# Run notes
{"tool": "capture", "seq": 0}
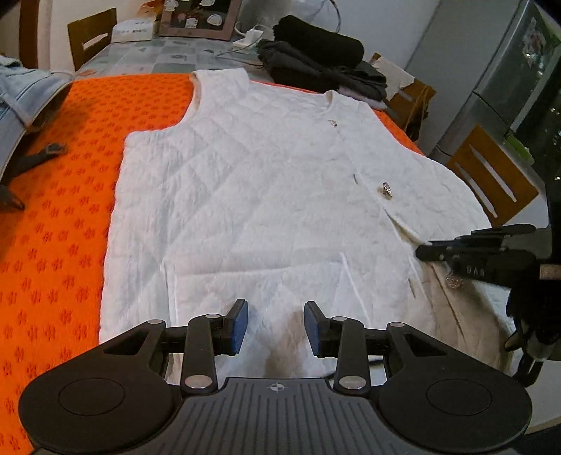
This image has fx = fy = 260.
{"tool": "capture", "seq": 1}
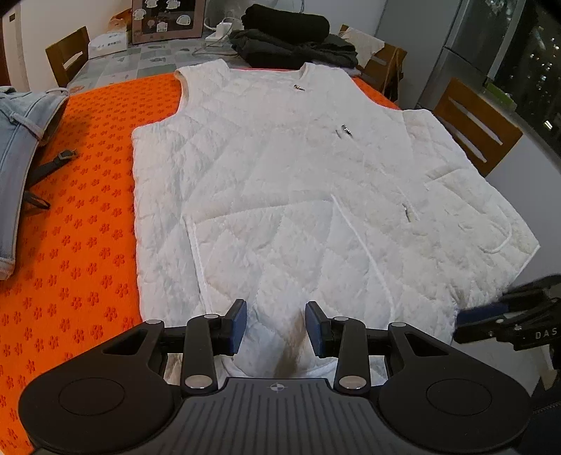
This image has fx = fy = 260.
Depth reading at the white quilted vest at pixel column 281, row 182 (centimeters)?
24.8 cm

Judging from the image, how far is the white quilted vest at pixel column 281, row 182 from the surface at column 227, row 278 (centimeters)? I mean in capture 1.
11.7 cm

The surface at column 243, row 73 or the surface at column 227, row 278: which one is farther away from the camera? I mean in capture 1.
the surface at column 243, row 73

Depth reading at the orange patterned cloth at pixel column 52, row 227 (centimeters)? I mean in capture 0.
17.0 cm

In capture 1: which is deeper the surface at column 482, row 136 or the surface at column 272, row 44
the surface at column 482, row 136

